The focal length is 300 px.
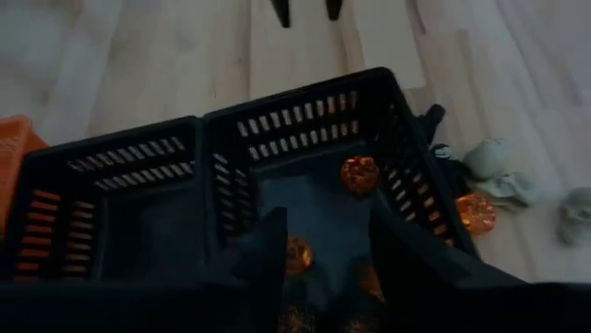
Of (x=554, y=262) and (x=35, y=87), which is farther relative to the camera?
(x=35, y=87)

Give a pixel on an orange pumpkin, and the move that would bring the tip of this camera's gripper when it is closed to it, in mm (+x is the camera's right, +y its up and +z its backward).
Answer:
[295,254], offset (-12, -32, -69)

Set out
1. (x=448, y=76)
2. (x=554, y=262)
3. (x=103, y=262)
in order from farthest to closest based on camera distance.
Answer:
(x=448, y=76)
(x=103, y=262)
(x=554, y=262)

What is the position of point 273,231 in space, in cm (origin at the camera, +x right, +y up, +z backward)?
(-0.7, -1.7, -8.3)

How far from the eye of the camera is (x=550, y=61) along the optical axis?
0.718ft

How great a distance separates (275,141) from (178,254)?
0.316 feet

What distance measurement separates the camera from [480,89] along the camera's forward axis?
216 mm

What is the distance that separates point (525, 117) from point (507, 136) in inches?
0.83

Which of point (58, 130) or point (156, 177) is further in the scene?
point (58, 130)

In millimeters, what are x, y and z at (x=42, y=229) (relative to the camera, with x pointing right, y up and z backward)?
(-149, -36, -173)

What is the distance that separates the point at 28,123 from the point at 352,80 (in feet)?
0.647

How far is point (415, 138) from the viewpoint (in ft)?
0.488

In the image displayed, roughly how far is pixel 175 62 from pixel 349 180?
0.188m

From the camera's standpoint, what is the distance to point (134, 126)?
0.241 metres

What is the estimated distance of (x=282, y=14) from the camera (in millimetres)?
179

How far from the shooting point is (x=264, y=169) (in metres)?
0.207

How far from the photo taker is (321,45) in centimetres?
25.1

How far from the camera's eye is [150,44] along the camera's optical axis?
277mm
